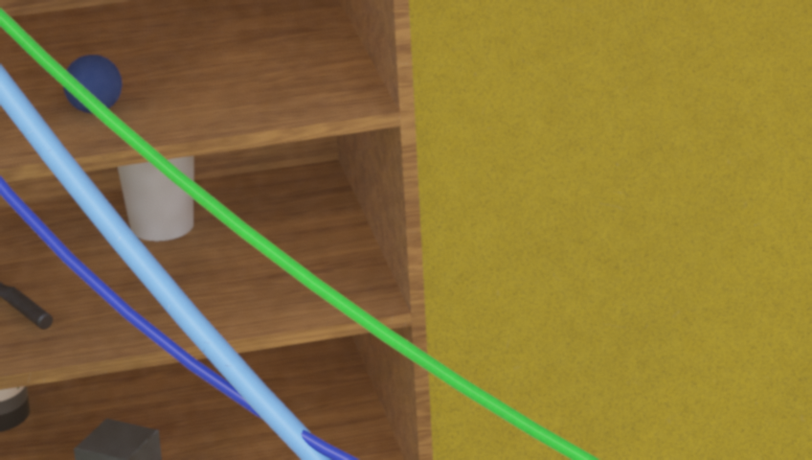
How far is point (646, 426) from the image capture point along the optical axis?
261.5 cm

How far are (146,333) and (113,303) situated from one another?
12 mm

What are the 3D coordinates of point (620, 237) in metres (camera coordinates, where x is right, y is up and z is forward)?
(0.236, -0.008, 2.964)

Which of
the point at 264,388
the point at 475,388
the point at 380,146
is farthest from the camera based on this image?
the point at 380,146

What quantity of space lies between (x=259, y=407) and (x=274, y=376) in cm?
145.3

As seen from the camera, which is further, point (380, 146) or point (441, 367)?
point (380, 146)

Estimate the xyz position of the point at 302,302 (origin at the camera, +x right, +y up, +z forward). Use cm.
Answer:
(-7.3, -5.1, 189.5)

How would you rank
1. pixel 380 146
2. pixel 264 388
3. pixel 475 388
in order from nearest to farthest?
pixel 475 388, pixel 264 388, pixel 380 146

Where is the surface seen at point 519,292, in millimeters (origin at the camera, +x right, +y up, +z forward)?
(121, -67, 2864)

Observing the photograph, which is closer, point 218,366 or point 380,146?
point 218,366

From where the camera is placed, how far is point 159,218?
1.978 metres

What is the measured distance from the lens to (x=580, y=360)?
8.965 feet

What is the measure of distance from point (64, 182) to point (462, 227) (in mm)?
2339

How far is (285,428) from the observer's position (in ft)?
2.158

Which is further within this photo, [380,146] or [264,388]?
[380,146]

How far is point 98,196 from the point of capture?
2.192 feet

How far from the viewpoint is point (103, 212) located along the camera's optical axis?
2.188 feet

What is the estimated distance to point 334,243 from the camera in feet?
6.465

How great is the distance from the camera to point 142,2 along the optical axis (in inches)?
78.48

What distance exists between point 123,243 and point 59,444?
1393 millimetres

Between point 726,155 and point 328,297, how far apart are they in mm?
2531

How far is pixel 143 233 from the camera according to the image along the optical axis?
78.29 inches
